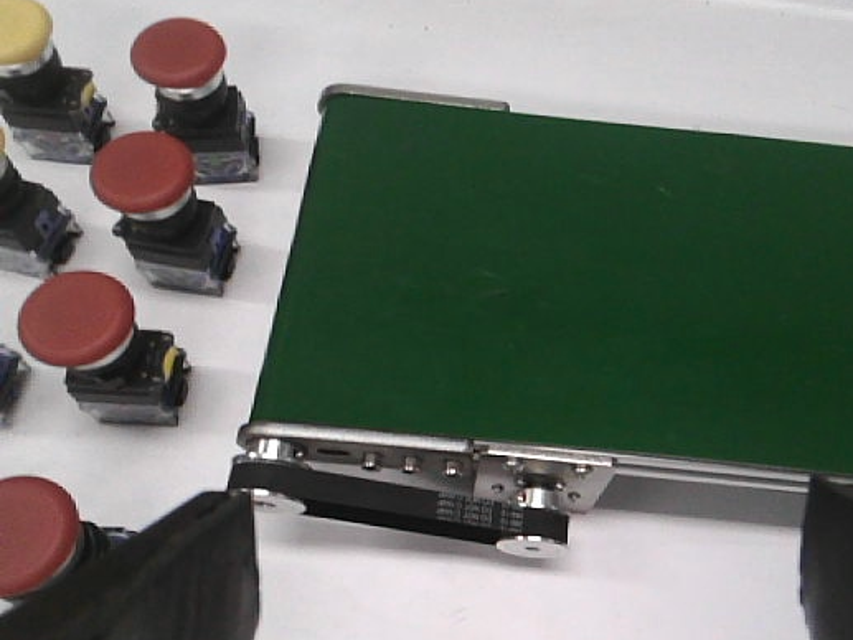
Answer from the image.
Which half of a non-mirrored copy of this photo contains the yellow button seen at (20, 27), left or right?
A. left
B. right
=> A. left
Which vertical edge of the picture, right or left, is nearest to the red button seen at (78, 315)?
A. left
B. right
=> A. left
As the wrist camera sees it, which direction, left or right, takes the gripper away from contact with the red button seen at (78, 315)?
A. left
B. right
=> B. right
